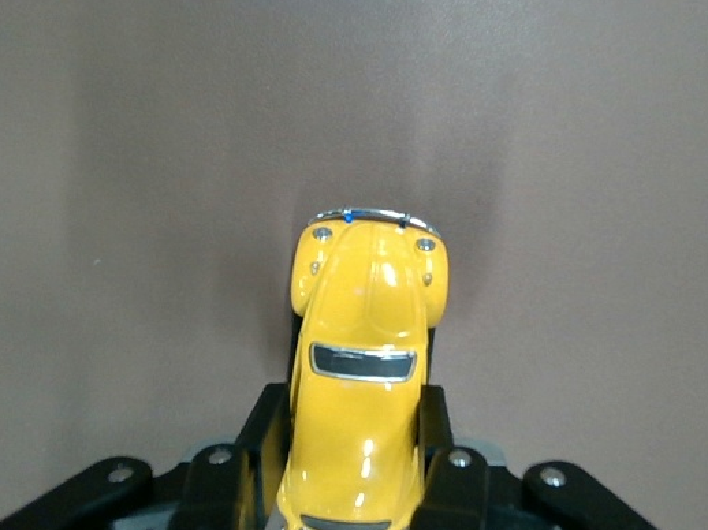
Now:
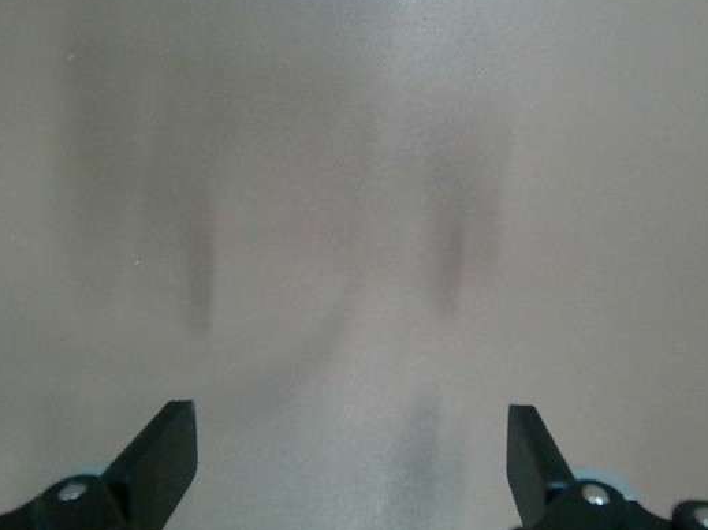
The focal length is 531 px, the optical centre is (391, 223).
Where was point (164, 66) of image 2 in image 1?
[190, 272]
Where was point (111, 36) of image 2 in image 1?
[133, 243]
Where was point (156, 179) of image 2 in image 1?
[186, 391]
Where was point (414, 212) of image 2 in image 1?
[462, 415]
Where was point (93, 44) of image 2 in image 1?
[115, 253]
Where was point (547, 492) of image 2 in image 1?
on the gripper
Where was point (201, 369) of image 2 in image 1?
out of view
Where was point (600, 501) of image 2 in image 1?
on the gripper
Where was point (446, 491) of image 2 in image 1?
out of view
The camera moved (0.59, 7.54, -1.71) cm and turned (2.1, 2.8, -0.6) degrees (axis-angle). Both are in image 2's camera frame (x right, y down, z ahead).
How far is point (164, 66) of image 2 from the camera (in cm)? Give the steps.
In image 1: (190, 272)
Lens distortion: small
Without the rotation = (190, 272) rotated by (-2.1, -2.8, 0.6) degrees = (158, 291)
Disparity in y = 291 − 66 = 225 px
Pixels from centre = 291 − 223 = 68 px
Depth = (focal length × move down − pixels from centre × move ahead) ÷ disparity = (531 × 7.54 − 68 × (-1.71)) ÷ 225 = (4003.74 − (-116.28)) ÷ 225 = 4120.02 ÷ 225 = 18.3 cm
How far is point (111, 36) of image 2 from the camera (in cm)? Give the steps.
In image 1: (133, 243)
Lens distortion: small
Without the rotation = (133, 243) rotated by (-2.1, -2.8, 0.6) degrees = (99, 260)
Disparity in y = 260 − 36 = 224 px
Pixels from centre = 260 − 223 = 37 px
Depth = (focal length × move down − pixels from centre × move ahead) ÷ disparity = (531 × 7.54 − 37 × (-1.71)) ÷ 224 = (4003.74 − (-63.27)) ÷ 224 = 4067.01 ÷ 224 = 18.2 cm
